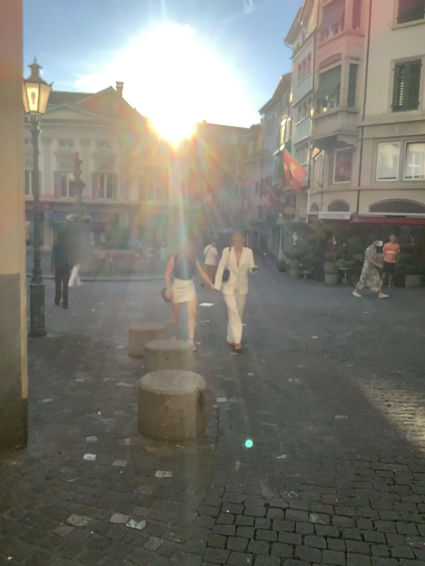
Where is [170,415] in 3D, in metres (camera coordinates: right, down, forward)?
(-0.29, 0.91, 3.39)

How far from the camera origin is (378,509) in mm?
2585

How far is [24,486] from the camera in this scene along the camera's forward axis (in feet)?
8.66

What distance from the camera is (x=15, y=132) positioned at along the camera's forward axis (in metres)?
2.87

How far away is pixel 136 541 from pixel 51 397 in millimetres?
2118

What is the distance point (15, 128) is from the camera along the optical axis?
287 cm

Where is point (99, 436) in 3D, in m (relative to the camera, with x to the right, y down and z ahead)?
(-0.76, 1.04, 3.35)

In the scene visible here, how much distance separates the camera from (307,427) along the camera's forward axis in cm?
372

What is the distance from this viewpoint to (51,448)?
312 centimetres

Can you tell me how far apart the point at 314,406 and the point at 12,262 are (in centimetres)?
269

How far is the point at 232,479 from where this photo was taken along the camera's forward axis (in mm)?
2874

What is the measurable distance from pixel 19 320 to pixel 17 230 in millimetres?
540

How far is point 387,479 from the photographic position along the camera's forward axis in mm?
2906

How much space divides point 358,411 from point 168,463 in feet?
5.98

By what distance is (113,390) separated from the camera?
14.4 ft

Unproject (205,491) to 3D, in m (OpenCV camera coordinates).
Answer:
(-0.04, 1.15, 2.72)

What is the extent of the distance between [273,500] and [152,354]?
242 cm

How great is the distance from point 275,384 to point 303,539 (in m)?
2.60
